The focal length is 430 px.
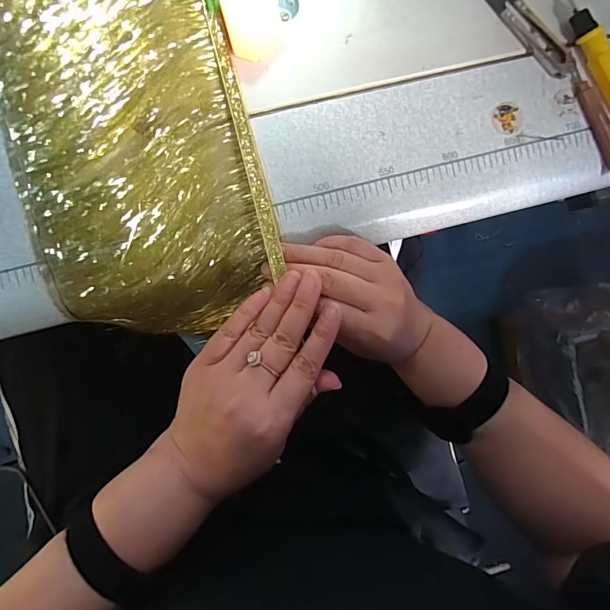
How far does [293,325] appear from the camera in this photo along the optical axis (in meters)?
0.276

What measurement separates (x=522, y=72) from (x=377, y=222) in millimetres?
161

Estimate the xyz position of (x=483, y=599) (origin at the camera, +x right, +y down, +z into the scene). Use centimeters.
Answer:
(14.0, 23.1, 37.6)

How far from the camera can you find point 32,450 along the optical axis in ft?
1.351

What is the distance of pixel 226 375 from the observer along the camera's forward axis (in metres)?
0.269

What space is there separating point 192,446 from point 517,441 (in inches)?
9.28

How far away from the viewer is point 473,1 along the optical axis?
307 millimetres

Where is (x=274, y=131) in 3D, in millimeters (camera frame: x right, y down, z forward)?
(-22, -126, 298)

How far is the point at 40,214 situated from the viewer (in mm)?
287

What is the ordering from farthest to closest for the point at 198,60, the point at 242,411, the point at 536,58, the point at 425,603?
the point at 425,603 → the point at 536,58 → the point at 198,60 → the point at 242,411

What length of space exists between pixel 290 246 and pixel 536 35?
24.4 centimetres

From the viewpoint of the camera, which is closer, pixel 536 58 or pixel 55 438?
pixel 536 58

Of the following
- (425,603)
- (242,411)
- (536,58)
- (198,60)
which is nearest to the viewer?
(242,411)

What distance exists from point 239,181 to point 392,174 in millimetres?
114

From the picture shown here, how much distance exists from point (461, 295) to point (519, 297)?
144 millimetres

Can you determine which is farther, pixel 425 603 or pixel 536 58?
pixel 425 603

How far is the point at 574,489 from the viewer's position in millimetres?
327

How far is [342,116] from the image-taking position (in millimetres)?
305

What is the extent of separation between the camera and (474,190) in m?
0.325

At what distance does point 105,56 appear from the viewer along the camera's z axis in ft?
0.916

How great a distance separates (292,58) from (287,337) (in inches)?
7.88

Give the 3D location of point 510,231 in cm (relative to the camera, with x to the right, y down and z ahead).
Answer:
(51.5, -19.0, 109.1)

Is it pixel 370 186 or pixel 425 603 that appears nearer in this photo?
pixel 370 186
